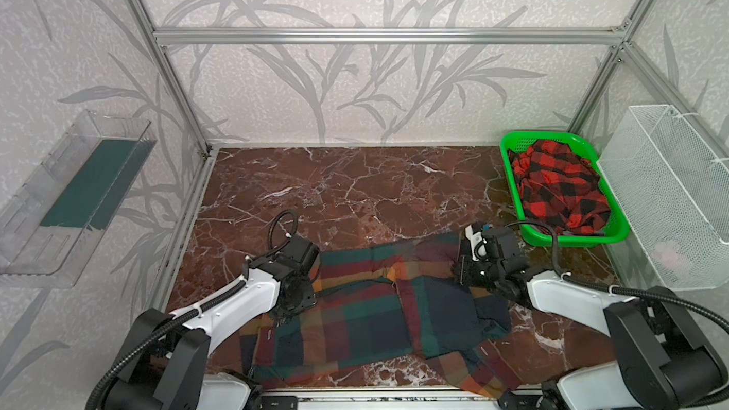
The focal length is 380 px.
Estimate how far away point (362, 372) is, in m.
0.81
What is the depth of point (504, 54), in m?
1.05
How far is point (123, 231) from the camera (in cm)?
89.0
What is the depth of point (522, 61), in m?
1.06
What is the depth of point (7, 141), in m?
0.60
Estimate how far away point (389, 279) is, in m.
0.92
